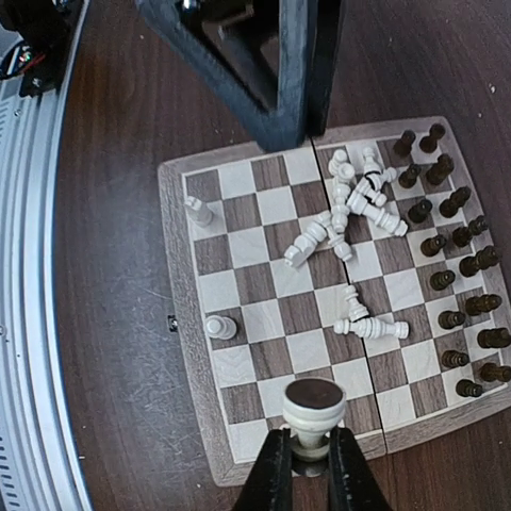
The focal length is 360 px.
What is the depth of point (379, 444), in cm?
25.8
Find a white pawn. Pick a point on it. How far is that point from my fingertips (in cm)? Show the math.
Where the fingertips would meet: pixel (309, 446), depth ≈ 9.2 cm
White pawn: pixel (220, 327), depth ≈ 26.7 cm
Forward = object depth - fingertip depth = 26.7 - 9.2 = 17.5 cm
Right of the fingertips ≈ -6.4 cm
Down from the fingertips ≈ 0.2 cm
Total distance = sqrt(forward^2 + right^2 + down^2) = sqrt(17.5^2 + (-6.4)^2 + 0.2^2) = 18.6 cm
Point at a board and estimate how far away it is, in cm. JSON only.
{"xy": [228, 268], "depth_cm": 28.8}
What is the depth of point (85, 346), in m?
0.290
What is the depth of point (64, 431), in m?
0.268
